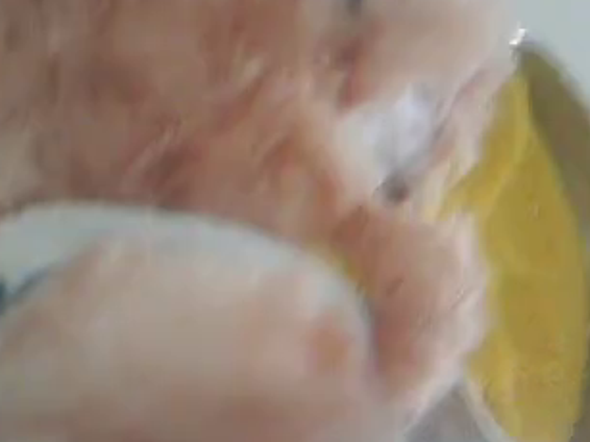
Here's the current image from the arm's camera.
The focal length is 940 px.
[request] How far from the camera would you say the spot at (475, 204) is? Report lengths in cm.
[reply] Close to 32.0 centimetres.
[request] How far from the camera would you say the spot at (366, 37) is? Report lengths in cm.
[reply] Close to 18.7 centimetres.
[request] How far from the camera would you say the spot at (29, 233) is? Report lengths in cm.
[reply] Close to 14.6 centimetres.
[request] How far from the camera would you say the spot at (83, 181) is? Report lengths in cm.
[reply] Close to 15.8 centimetres.
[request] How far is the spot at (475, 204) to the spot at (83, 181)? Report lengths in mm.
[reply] Estimated: 188 millimetres.
